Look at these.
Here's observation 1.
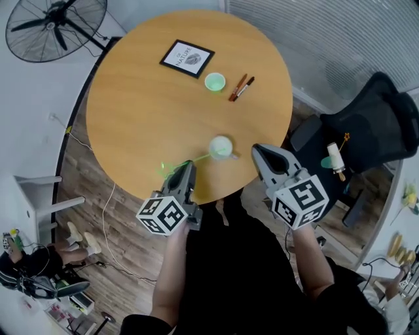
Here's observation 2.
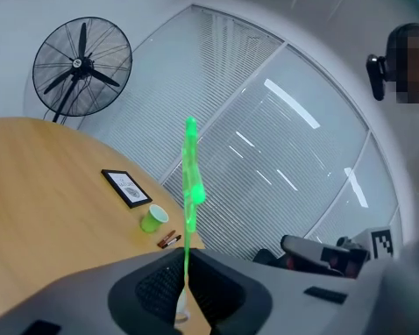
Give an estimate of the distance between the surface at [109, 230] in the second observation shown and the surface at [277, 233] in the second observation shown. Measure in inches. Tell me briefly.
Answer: Estimated: 40.4 inches.
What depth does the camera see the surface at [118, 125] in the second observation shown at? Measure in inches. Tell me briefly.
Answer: Around 36.7 inches.
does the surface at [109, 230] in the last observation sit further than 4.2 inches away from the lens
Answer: yes
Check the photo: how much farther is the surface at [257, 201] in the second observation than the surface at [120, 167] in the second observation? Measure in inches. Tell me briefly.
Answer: 12.9 inches farther.
